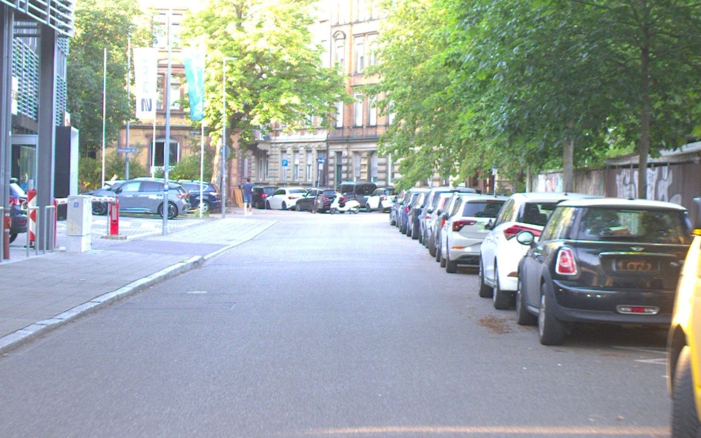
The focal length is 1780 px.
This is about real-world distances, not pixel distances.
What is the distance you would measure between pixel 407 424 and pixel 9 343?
5623 mm

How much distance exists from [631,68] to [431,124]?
36.1 meters

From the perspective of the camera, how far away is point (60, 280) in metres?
24.7

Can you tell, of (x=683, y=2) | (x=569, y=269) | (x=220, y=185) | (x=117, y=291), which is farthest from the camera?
(x=220, y=185)

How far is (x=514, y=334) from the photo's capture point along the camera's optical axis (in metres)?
18.0

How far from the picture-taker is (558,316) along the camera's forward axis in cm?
1684

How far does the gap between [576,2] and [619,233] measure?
12915mm

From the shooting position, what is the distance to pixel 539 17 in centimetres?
3411

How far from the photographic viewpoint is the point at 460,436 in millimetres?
10651

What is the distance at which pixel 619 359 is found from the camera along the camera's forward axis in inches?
619

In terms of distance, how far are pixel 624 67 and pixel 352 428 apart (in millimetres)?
23100

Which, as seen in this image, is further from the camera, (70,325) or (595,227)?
(70,325)

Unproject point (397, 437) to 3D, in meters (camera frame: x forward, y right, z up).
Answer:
(10.43, 0.28, -1.27)

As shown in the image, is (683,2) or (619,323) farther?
(683,2)

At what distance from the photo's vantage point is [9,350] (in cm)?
1510

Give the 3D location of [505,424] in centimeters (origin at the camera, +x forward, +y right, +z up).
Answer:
(1116, 97, -128)

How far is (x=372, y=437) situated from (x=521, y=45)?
23804mm

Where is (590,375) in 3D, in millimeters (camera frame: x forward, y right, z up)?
(14197, 1919, -1247)

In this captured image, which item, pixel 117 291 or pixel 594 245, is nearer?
pixel 594 245

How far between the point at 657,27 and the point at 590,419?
2084 cm

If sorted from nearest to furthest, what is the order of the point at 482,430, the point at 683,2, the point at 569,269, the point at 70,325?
1. the point at 482,430
2. the point at 569,269
3. the point at 70,325
4. the point at 683,2

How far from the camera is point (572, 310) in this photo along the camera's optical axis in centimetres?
1660

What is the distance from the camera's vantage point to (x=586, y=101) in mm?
31064
